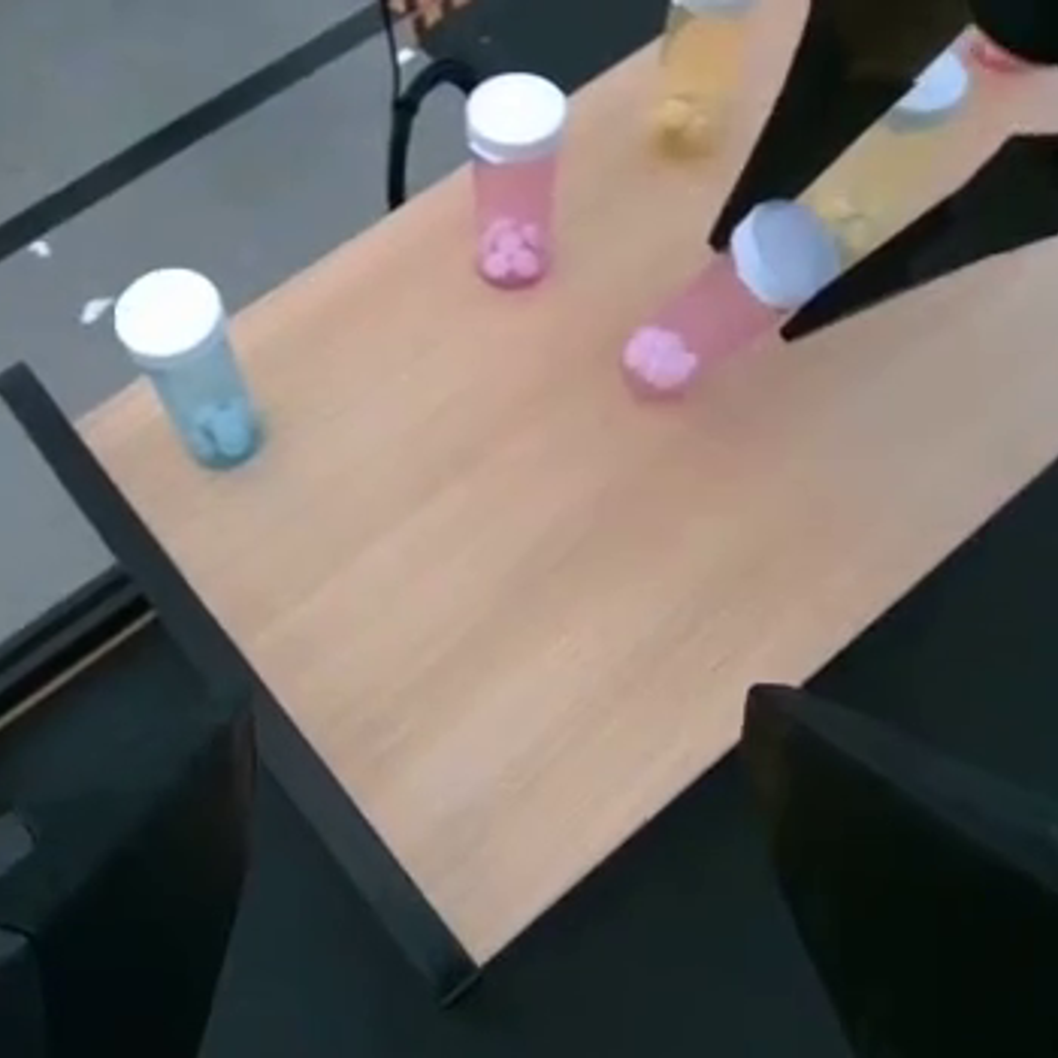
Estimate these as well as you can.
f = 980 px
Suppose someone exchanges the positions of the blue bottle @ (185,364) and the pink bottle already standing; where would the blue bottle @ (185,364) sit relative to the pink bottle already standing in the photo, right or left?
right
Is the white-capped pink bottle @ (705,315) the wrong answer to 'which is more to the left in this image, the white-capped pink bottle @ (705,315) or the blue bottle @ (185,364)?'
yes
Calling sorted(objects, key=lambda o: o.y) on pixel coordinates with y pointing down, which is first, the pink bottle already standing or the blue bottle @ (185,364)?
the pink bottle already standing
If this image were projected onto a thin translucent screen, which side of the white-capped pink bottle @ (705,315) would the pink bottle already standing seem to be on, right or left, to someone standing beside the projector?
left
